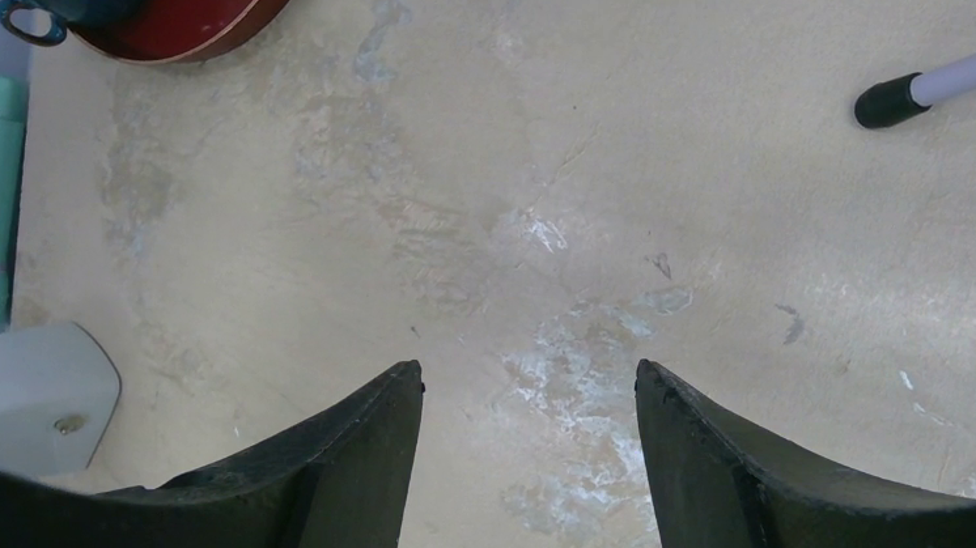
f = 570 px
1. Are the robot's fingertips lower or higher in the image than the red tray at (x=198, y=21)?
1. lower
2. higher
1
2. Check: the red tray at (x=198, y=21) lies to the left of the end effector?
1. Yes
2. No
1
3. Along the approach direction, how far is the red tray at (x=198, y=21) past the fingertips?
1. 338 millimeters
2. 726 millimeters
1
